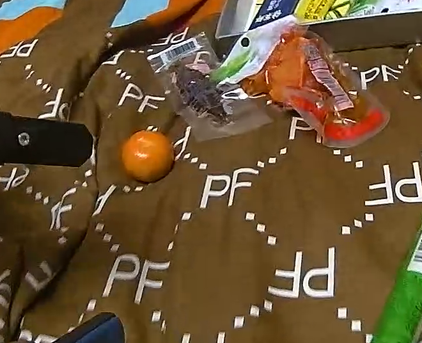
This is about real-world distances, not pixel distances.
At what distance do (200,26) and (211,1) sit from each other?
1.81 inches

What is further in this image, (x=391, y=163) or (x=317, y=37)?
(x=317, y=37)

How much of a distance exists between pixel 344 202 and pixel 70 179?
0.179 meters

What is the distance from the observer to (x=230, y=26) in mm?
399

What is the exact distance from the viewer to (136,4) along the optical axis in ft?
1.501

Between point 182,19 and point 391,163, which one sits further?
point 182,19

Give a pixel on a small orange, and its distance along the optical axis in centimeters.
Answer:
[145, 156], 29.5 centimeters

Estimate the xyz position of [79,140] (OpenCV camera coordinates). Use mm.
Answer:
(-57, -13, 202)

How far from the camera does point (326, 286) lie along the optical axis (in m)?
0.210

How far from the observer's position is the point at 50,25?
1.455ft

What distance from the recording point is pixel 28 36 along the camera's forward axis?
1.425 feet

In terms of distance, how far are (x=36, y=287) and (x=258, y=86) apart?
196 mm

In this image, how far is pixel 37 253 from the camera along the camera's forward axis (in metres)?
0.265

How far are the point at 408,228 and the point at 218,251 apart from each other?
0.311 feet

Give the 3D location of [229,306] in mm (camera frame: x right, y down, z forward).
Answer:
(8, 61, 212)

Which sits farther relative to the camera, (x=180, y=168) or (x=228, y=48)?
(x=228, y=48)

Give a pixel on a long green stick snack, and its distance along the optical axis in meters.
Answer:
(412, 292), 0.183 meters

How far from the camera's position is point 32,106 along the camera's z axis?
35.6cm

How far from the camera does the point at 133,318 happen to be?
0.724 feet
